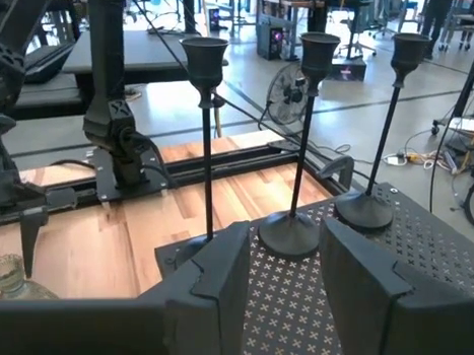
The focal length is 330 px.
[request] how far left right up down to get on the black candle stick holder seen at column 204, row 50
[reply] Left by 0.045 m / up by 0.057 m
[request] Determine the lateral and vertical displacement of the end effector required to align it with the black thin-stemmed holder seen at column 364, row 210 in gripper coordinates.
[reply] Right by 0.112 m / down by 0.114 m
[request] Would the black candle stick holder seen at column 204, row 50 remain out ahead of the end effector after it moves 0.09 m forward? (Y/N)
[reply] Y
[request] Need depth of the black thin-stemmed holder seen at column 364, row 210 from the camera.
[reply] About 0.375 m
